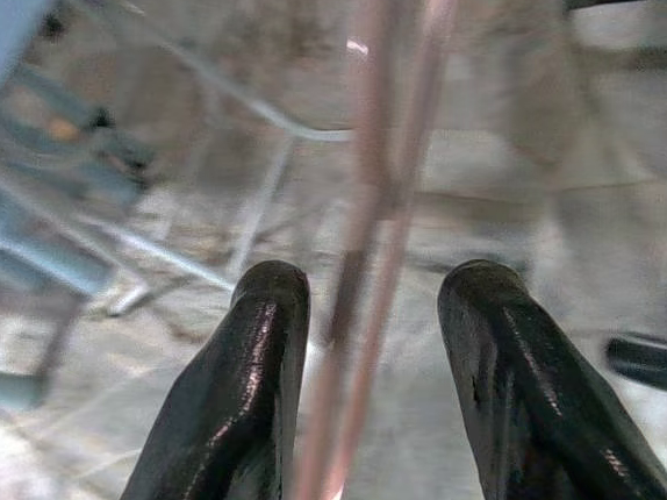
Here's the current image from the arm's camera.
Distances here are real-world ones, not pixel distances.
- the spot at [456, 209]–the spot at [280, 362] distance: 863 mm
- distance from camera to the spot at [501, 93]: 957 mm
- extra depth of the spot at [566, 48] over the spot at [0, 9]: 719 mm
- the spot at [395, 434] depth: 763 mm
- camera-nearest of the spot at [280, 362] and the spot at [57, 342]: The spot at [280, 362]
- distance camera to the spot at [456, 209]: 890 mm
